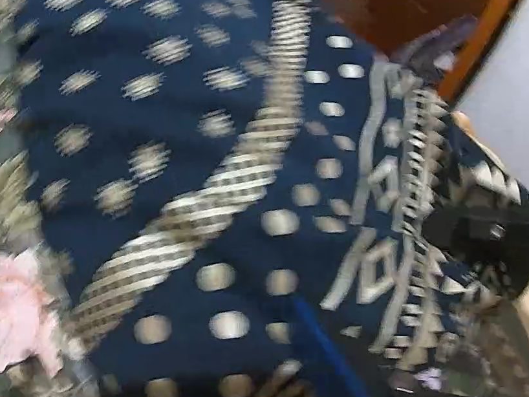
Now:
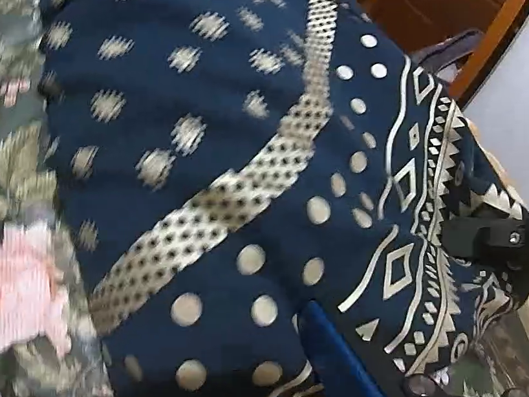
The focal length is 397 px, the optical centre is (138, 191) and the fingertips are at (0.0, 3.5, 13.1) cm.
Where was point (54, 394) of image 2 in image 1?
out of view
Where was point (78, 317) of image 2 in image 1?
[68, 338]
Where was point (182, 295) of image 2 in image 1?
[145, 317]
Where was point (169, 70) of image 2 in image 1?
[123, 100]
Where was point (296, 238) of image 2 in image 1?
[259, 251]
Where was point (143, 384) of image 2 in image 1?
out of view
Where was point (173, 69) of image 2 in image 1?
[127, 98]
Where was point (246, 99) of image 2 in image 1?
[201, 120]
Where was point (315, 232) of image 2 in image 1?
[277, 244]
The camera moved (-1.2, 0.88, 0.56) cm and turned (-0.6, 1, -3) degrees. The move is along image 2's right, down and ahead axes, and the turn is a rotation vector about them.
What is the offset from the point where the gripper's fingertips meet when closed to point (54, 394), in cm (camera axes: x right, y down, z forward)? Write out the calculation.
Same point in image 1: out of view, so can't triangulate
Estimated depth ≈ 13.8 cm
Right of the camera ≈ -3.3 cm
Down from the camera ≈ 7.9 cm
Offset = (right, down, depth) - fingertips = (-3.3, 7.9, 13.8) - (0.0, 3.5, 13.1) = (-3.3, 4.4, 0.7) cm
If I closed now, would that point be between the fingertips? no
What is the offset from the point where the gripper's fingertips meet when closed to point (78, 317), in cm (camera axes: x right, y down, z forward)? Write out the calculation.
Same point in image 1: (68, 338)
Lens distortion: too large to triangulate
Estimated depth ≈ 15.6 cm
Right of the camera ≈ -2.5 cm
Down from the camera ≈ 5.1 cm
Offset = (right, down, depth) - fingertips = (-2.5, 5.1, 15.6) - (0.0, 3.5, 13.1) = (-2.5, 1.6, 2.5) cm
If I closed now, would that point be between the fingertips? no
